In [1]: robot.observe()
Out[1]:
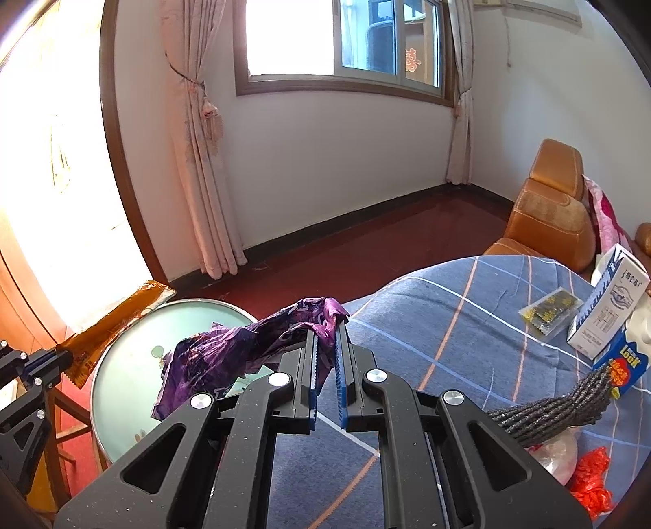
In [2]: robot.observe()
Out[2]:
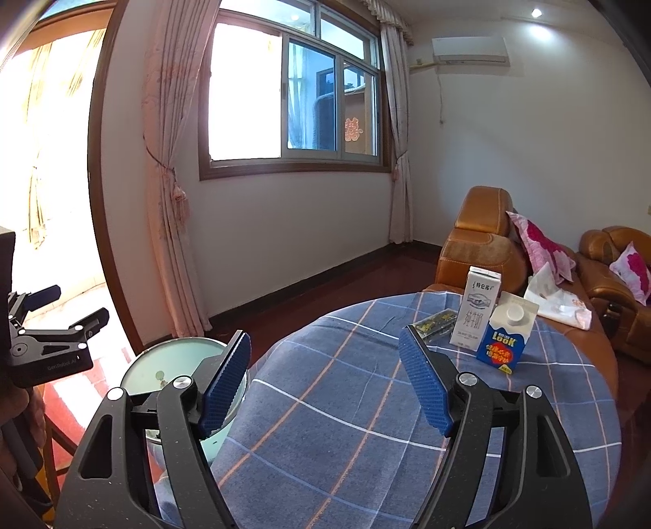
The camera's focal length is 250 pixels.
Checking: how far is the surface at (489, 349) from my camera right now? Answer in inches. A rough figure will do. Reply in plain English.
The range from the camera to the surface at (489, 349) is 12 in.
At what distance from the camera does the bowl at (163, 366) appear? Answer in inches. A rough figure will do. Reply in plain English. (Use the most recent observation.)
The photo places the bowl at (163, 366) at a depth of 15 in.
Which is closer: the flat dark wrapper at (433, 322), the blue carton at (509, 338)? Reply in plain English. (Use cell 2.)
Checking the flat dark wrapper at (433, 322) against the blue carton at (509, 338), the one with less depth is the blue carton.
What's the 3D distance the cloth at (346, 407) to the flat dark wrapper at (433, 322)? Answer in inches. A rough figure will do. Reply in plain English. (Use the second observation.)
The estimated distance from the flat dark wrapper at (433, 322) to the cloth at (346, 407) is 9 in.
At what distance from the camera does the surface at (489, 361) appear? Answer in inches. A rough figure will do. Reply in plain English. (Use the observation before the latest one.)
The surface at (489, 361) sits 7 in from the camera.
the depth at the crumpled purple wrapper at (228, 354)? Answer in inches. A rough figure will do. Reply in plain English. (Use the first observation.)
The crumpled purple wrapper at (228, 354) lies at roughly 5 in from the camera.
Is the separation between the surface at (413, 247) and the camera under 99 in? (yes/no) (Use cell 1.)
Yes
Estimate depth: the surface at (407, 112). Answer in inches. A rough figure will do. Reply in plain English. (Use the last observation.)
The surface at (407, 112) appears at a camera distance of 83 in.
